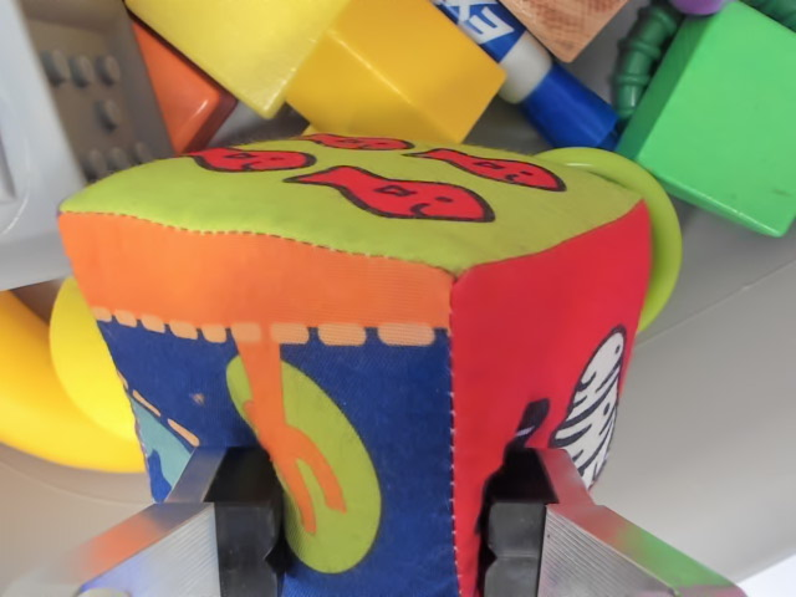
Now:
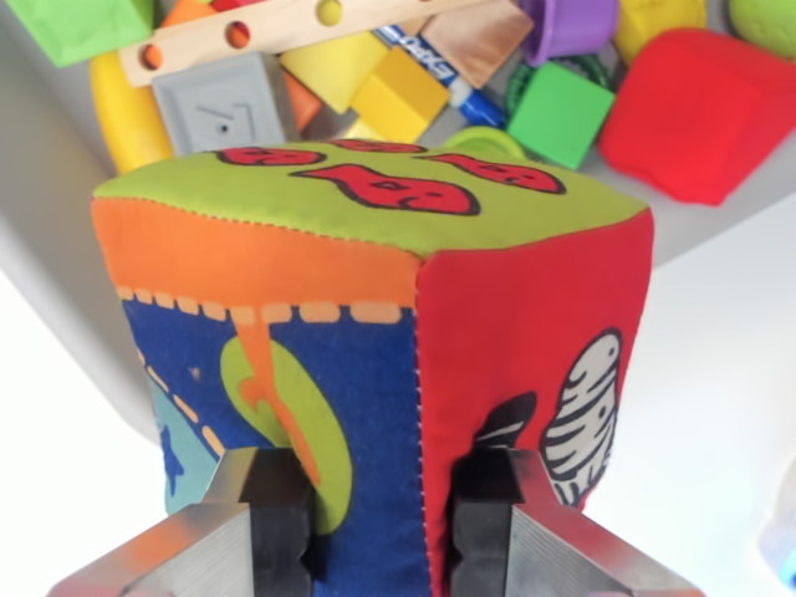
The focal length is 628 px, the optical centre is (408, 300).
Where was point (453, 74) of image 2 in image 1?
[512, 30]
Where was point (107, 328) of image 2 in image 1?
out of view
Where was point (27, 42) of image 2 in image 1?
out of view
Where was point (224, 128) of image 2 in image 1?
out of view
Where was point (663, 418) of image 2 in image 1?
out of view
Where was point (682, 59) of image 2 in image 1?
out of view
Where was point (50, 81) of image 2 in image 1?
out of view
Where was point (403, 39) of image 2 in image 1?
out of view
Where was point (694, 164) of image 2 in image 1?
out of view
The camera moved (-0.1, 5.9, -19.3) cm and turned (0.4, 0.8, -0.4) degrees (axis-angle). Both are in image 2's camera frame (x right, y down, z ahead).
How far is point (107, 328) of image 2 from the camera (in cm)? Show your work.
In image 1: out of view, so can't triangulate
Depth ≈ 31.2 cm
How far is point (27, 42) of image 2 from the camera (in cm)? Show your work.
In image 1: out of view, so can't triangulate
Depth ≈ 34.9 cm
